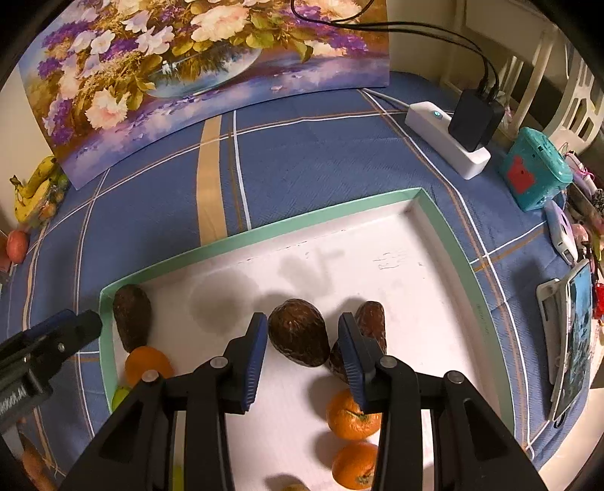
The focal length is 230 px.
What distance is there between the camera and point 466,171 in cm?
19.7

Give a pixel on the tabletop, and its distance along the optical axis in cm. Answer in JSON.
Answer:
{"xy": [302, 159], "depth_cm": 21.6}

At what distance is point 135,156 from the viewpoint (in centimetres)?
26.4

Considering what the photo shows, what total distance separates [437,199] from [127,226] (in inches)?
12.77

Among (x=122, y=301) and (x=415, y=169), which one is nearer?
(x=122, y=301)

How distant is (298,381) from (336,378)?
0.083ft

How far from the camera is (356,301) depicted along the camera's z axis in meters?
0.160

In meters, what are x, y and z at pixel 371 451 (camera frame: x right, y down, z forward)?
(0.042, 0.114, 0.098)

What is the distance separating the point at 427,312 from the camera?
151mm

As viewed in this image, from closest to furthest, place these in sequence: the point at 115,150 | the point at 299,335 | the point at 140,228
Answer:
the point at 299,335, the point at 140,228, the point at 115,150

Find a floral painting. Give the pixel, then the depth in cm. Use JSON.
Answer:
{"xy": [189, 76], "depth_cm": 21.3}

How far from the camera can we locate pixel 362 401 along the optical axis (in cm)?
6.4

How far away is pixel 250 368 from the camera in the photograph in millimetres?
76

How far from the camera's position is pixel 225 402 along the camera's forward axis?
0.062m

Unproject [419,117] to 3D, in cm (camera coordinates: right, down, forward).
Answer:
(14.4, -17.2, 21.6)

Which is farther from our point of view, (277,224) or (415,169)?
(415,169)

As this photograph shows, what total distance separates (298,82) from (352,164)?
176mm

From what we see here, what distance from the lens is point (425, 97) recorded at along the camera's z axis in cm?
27.7

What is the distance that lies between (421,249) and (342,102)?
23.2 cm
